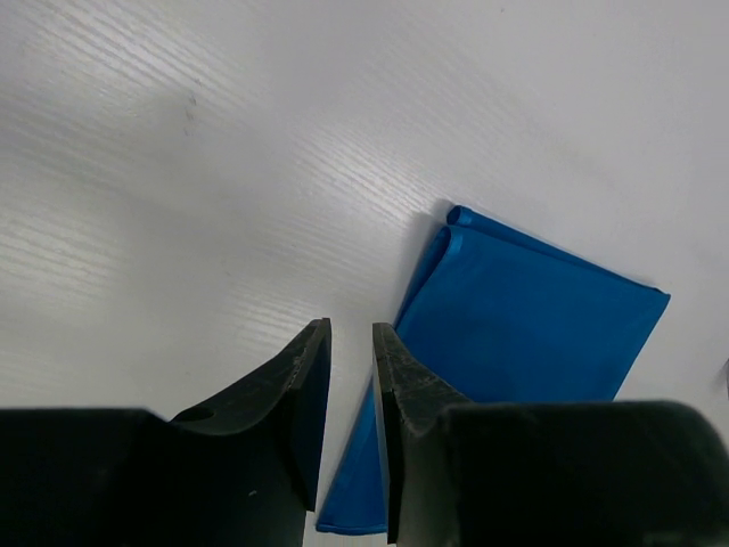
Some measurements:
<question>How far forward, along the gripper's axis, is the cloth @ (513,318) from the tips of the jaws? Measure in centimetres. Format: JSON</question>
<answer>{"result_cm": 9.9}</answer>
<question>How much left-right adjustment before the fingers are lined up with the cloth? Measure in centimetres. Format: JSON Positive means right.</question>
<answer>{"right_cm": 11.1}</answer>
